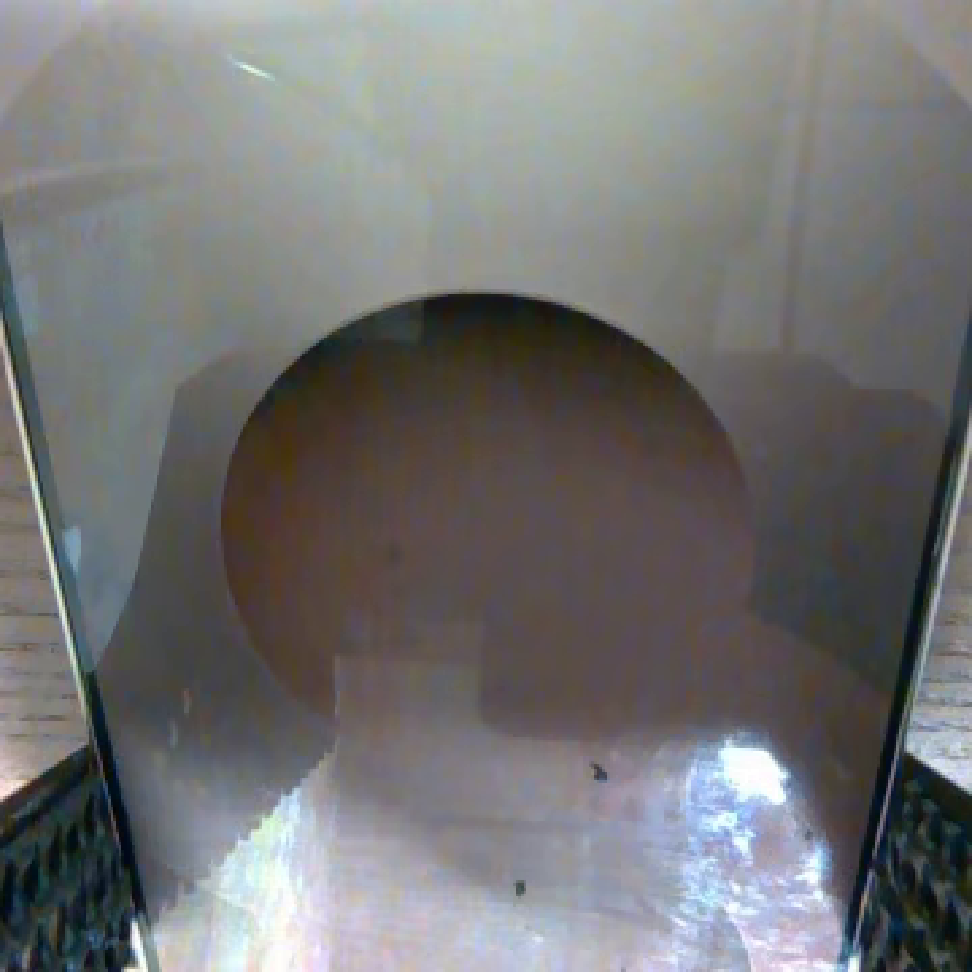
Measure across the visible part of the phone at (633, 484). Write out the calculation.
Real size ~ 8.6 cm
Edge pixels: (36, 484), (959, 484)
Apparent size = 959 - 36 = 923 px
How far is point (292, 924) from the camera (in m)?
0.094
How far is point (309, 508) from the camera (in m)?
0.079
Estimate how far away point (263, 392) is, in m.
0.075
